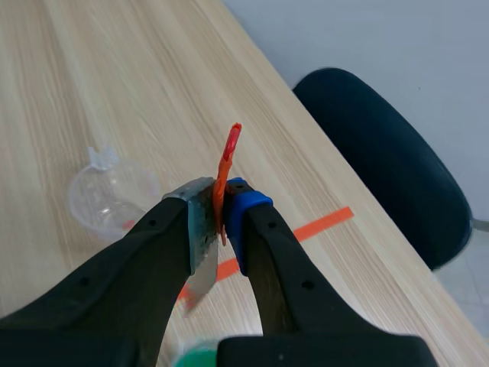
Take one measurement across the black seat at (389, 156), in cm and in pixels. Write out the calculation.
Physical span ~ 40.6 cm
Edges: (323, 70), (461, 249)
Span in pixels = sqrt((461 - 323)**2 + (249 - 70)**2) = 226 px
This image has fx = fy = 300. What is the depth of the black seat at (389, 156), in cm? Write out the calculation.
Depth = focal length * physical span / span in pixels = 300 * 40.6 / 226 = 53.9 cm
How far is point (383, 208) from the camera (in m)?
0.551
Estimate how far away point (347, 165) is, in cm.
55.4
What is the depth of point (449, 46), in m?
0.817
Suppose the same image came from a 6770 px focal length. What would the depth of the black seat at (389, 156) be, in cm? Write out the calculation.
Depth = focal length * physical span / span in pixels = 6770 * 40.6 / 226 = 1216.2 cm
